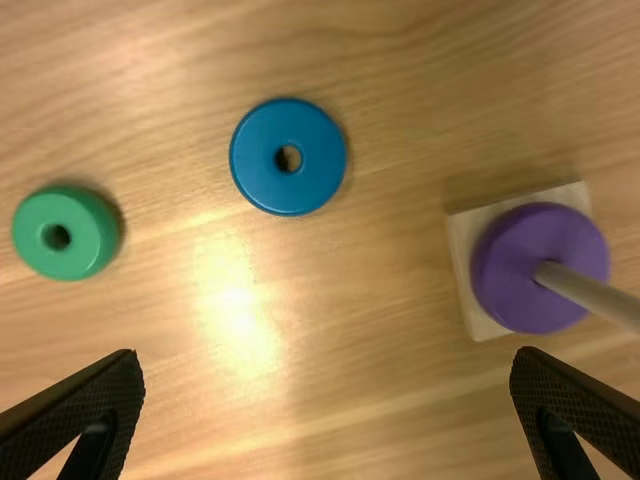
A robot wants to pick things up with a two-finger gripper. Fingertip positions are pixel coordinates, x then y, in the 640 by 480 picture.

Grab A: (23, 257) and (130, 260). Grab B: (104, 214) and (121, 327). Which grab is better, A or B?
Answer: A

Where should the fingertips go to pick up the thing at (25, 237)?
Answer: [[45, 170], [101, 289]]

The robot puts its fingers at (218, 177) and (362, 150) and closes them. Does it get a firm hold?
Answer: Yes

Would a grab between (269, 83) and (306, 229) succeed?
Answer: Yes

